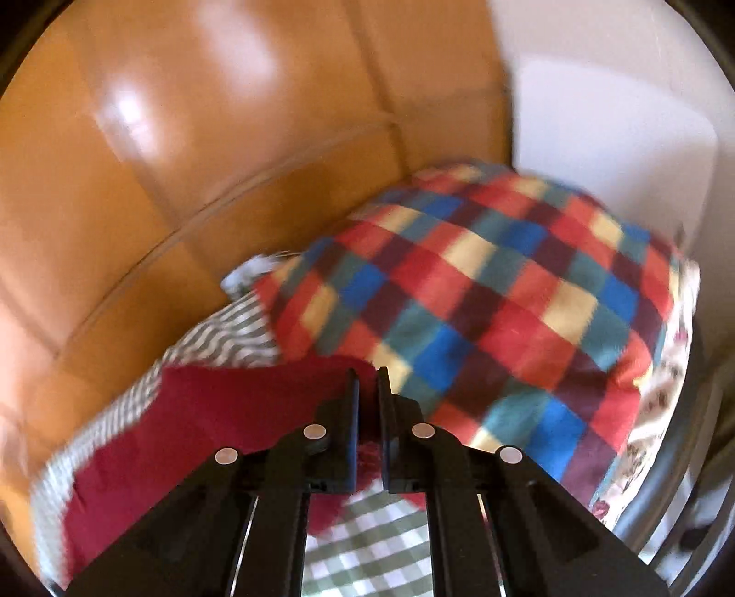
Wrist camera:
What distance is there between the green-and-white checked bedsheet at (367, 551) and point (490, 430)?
13.9 cm
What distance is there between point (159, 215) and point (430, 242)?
38.7 cm
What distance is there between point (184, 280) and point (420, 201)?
39.2 cm
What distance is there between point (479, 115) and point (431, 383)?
65.0 cm
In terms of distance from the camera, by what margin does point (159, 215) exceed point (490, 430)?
17.5 cm
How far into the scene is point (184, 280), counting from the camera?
41.2 cm
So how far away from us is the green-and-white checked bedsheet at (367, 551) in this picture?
16.2 cm
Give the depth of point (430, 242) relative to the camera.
26.2 cm
